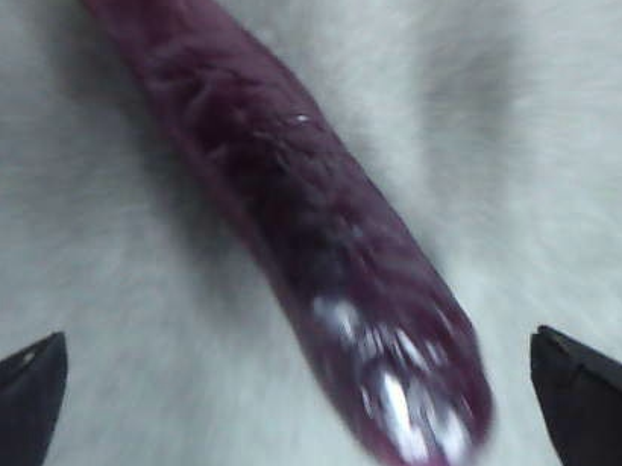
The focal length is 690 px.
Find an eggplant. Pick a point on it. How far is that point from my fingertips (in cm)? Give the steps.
Where the fingertips would meet: at (300, 352), depth ≈ 13.3 cm
Eggplant: at (275, 190), depth ≈ 16.4 cm
Forward = object depth − fingertip depth = 16.4 − 13.3 = 3.1 cm
Right of the fingertips ≈ -0.6 cm
Down from the fingertips ≈ -3.2 cm
Straight-line distance = √(forward² + right² + down²) = √(3.1² + (-0.6)² + (-3.2)²) = 4.5 cm
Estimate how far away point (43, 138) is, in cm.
18.3
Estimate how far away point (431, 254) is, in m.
0.209
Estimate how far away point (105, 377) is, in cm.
18.6
